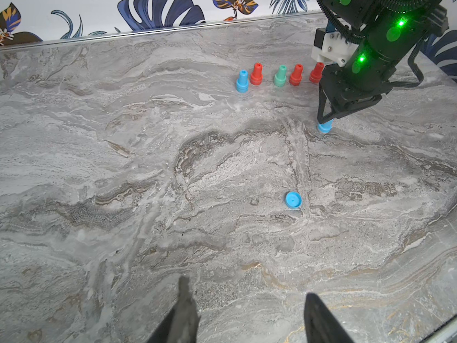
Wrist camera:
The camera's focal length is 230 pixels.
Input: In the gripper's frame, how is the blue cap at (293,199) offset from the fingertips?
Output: Right 0.070 metres / down 0.114 metres / forward 0.261 metres
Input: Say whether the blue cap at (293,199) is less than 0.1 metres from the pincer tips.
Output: Nope
